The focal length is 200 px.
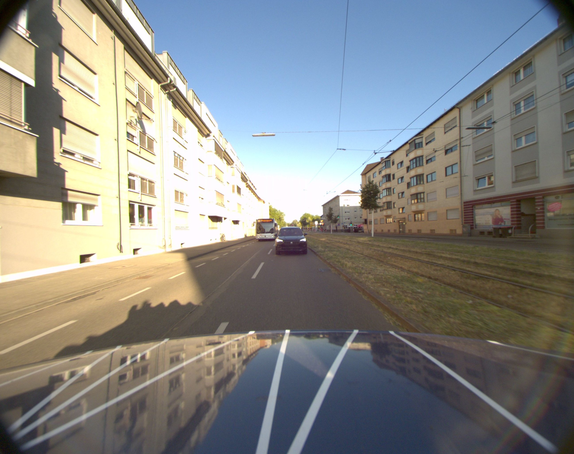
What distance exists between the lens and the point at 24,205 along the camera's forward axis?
6.39 meters

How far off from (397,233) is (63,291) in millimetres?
42655

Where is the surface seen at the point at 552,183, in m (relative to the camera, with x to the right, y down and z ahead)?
(20.37, -3.53, 15.52)

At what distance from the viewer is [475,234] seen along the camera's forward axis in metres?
22.2

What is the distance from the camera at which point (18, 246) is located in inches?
246

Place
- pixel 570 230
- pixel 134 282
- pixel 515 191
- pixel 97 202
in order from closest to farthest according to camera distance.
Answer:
pixel 134 282
pixel 97 202
pixel 570 230
pixel 515 191

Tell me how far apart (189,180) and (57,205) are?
10730 millimetres

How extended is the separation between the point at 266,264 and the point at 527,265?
31.8 feet

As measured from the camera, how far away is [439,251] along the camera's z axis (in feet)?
37.7

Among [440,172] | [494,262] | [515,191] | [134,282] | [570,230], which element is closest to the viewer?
[134,282]

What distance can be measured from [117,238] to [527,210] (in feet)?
102

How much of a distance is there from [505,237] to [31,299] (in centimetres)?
2966

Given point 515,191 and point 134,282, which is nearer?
point 134,282

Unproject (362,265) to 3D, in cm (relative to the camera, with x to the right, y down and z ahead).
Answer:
(295, 143, 800)

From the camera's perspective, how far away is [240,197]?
109ft

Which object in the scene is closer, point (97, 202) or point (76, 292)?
point (76, 292)

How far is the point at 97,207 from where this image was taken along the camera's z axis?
29.5ft

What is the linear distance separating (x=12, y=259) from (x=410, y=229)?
40597mm

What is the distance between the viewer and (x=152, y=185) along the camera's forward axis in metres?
12.7

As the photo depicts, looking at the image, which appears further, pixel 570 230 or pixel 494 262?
pixel 570 230

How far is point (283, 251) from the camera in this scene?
11080 mm

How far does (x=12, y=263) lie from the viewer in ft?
20.0

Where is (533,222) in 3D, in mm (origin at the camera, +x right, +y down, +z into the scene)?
(21929, -566, 18003)
